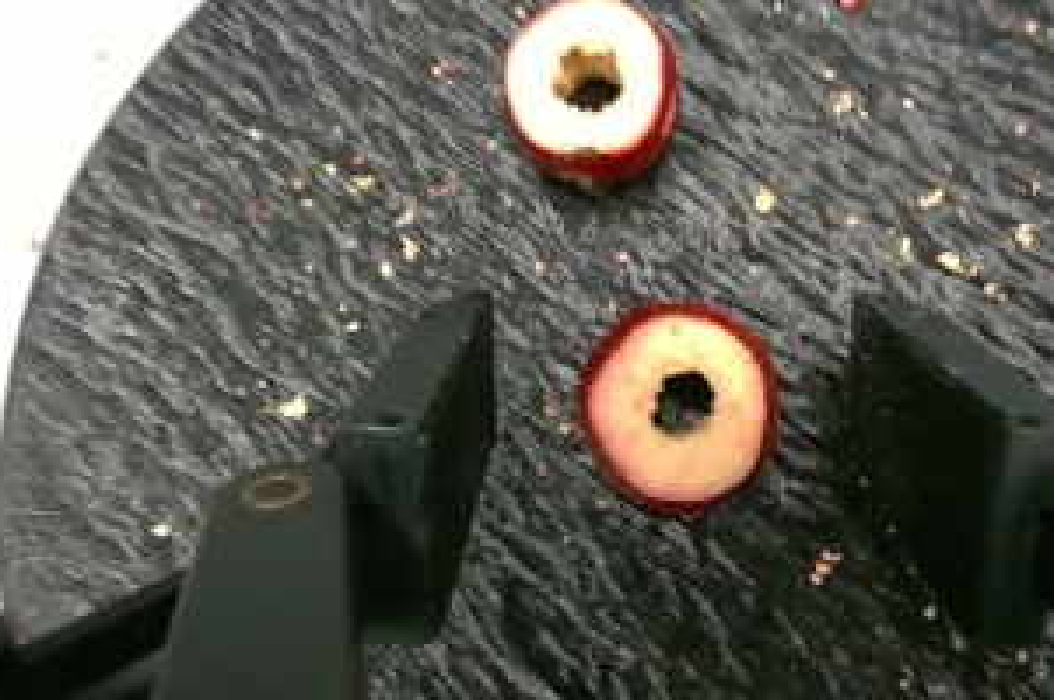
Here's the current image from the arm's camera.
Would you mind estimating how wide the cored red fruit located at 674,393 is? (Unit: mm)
29 millimetres
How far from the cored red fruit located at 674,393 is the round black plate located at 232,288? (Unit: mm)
84 millimetres
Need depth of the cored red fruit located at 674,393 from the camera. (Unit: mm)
113 millimetres
